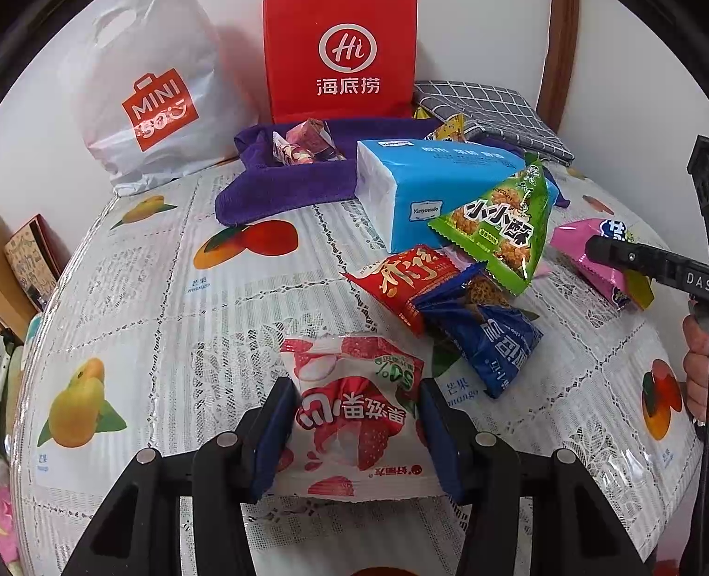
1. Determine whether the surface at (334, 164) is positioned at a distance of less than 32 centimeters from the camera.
yes
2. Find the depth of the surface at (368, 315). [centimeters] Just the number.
16
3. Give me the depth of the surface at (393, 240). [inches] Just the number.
7
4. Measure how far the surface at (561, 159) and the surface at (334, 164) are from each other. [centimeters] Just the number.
53
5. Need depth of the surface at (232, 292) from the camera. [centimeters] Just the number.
17
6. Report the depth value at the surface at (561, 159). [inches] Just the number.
17
